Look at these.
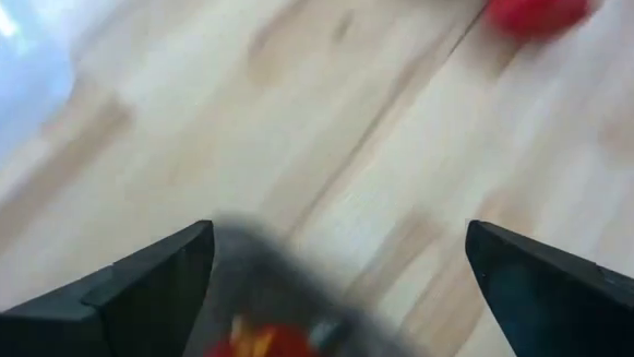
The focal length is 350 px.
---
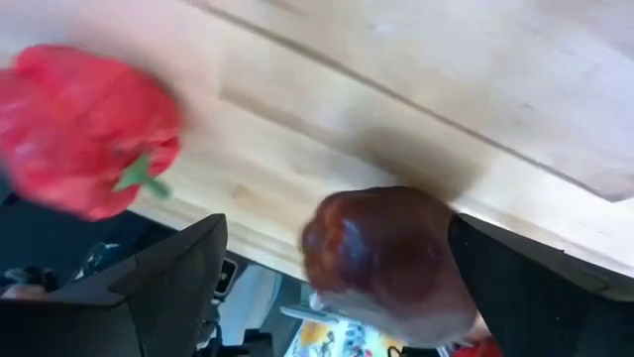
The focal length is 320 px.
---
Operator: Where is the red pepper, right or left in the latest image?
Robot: left
